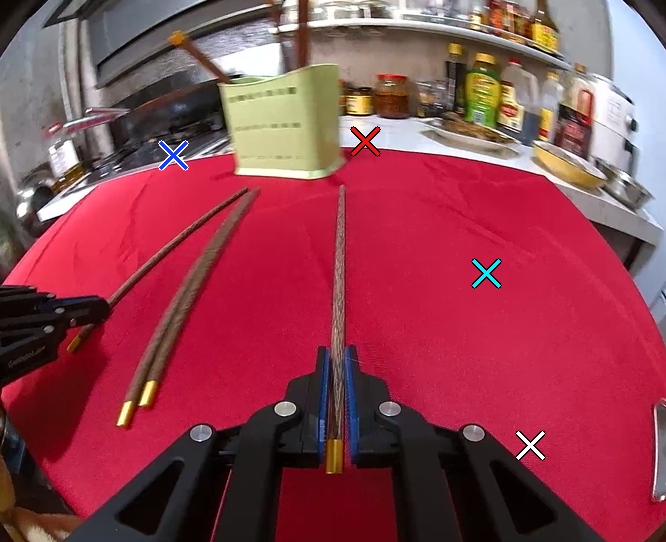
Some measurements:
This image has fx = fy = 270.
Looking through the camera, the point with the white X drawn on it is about 84mm away.
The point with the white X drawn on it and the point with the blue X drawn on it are 706mm apart.
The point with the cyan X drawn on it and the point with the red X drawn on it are 371mm apart.
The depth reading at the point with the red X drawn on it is 454mm.
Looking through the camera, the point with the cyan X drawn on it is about 173mm away.
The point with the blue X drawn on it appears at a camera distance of 499mm.
